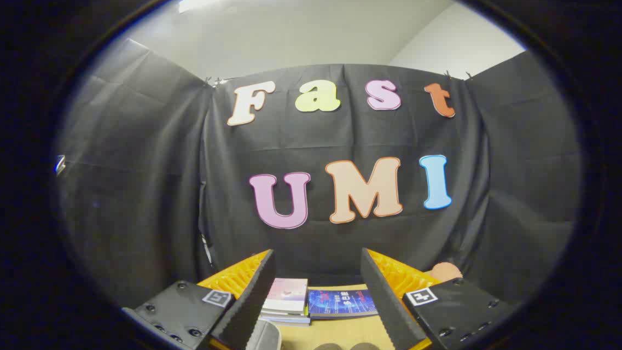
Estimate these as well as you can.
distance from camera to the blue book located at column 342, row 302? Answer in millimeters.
439 millimeters
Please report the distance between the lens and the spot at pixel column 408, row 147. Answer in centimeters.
78.6 centimeters
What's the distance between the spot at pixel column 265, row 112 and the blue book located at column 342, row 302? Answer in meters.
1.069 meters
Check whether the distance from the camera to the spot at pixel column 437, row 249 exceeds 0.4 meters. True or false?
true
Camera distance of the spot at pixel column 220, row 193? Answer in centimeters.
90.6 centimeters
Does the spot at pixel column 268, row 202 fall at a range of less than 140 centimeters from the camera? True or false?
true
